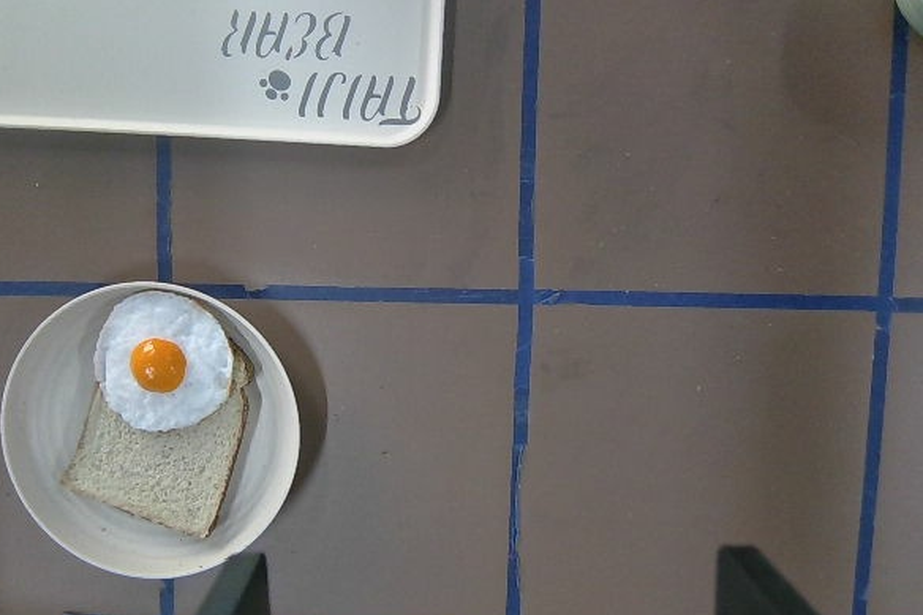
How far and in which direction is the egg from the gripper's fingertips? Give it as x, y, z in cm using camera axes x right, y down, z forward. (-18.4, -2.2, 31.3)
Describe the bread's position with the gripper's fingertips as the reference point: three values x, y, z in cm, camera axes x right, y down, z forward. (-19.1, 6.3, 33.7)
